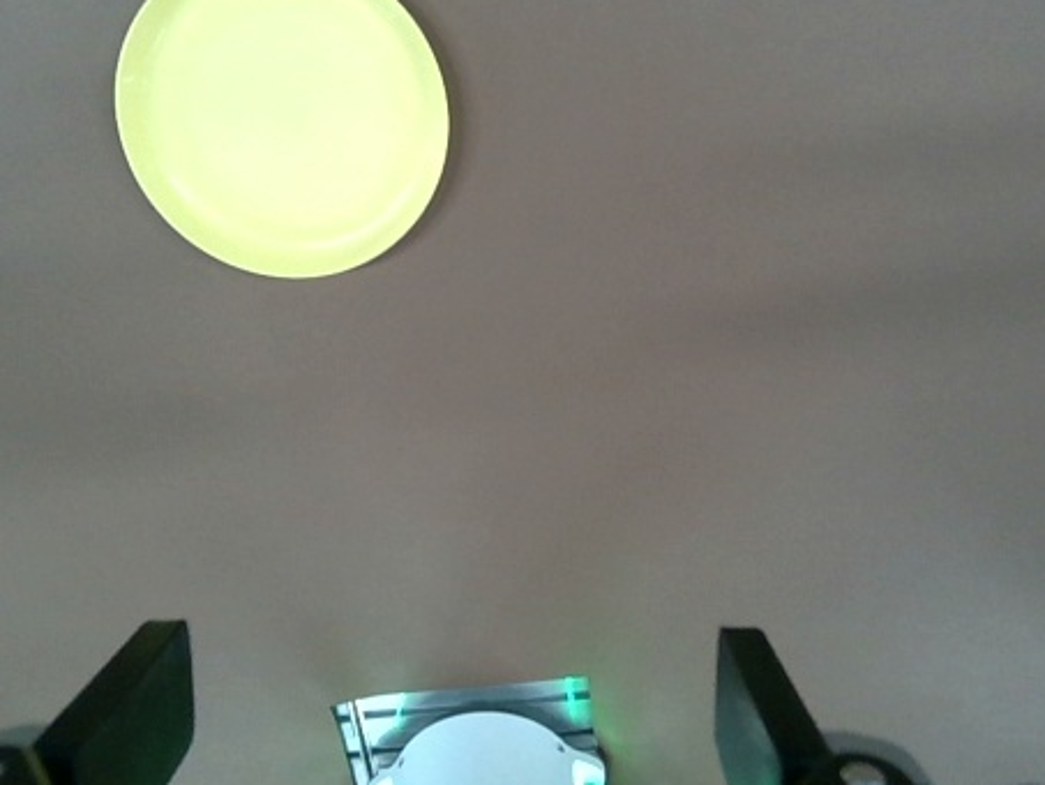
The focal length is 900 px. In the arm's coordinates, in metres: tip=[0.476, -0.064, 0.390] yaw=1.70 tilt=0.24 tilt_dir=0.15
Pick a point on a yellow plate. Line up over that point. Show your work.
Yellow plate: pixel (282, 107)
Where the gripper would land: (492, 192)
Error right in the image ≈ -0.118 m
Error up in the image ≈ 0.053 m
Image right, in the arm's axes = (cos(yaw), sin(yaw)) = (cos(1.70), sin(1.70)) = (-0.129, 0.992)
Image up, in the arm's axes = (-sin(yaw), cos(yaw)) = (-0.992, -0.129)
Move = error right × image right + error up × image up = -0.118 × (-0.129, 0.992) + 0.053 × (-0.992, -0.129) = (-0.037, -0.124) m
Goal = tip + move = (0.476, -0.064) + (-0.037, -0.124) = (0.439, -0.188) m
Length of the move = √((-0.037)² + (-0.124)²) = 0.129 m
Lined up before the move (within 0.02 m)? 0.129 ≥ 0.02, so no
